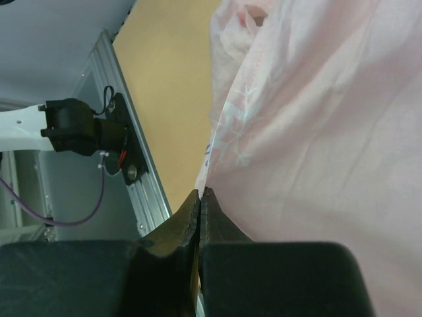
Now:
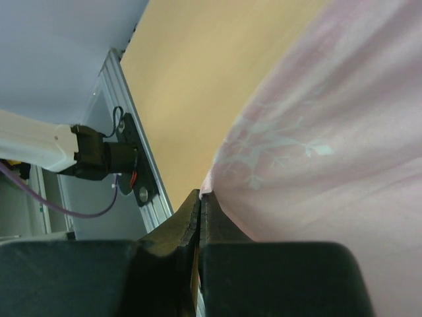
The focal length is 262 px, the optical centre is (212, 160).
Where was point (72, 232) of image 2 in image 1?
[51, 218]
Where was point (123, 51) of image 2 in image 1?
[116, 33]
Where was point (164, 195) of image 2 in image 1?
[154, 173]
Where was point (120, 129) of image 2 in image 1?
[111, 109]
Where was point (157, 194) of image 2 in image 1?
[147, 172]
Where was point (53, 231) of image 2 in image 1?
[24, 224]
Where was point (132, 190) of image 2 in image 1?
[120, 169]
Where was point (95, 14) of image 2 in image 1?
out of view
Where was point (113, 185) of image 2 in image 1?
[100, 166]
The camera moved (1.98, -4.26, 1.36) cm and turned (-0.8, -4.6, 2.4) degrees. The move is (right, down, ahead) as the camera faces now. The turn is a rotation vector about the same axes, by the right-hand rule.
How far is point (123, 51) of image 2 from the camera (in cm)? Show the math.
Same point in image 1: (116, 33)
Lens distortion: small
Corrected for the turn = (116, 33) rotated by (0.8, 4.6, -2.4) degrees = (134, 36)
Shift in y = 36 - 51 = -15 px
Pixels from centre = 36 - 160 = -124 px
Depth = (focal length * move down - pixels from centre * move ahead) / shift = (262 * (-4.26) - (-124) * 1.36) / (-15) = (-1116.12 - (-168.64)) / (-15) = -947.48 / (-15) = 63.2 cm
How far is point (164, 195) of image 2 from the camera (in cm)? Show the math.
Same point in image 1: (154, 173)
Lens distortion: small
Corrected for the turn = (154, 173) rotated by (0.8, 4.6, -2.4) degrees = (176, 171)
Shift in y = 171 - 195 = -24 px
Pixels from centre = 171 - 160 = 11 px
Depth = (focal length * move down - pixels from centre * move ahead) / shift = (262 * (-4.26) - 11 * 1.36) / (-24) = (-1116.12 - 14.96) / (-24) = -1131.08 / (-24) = 47.1 cm
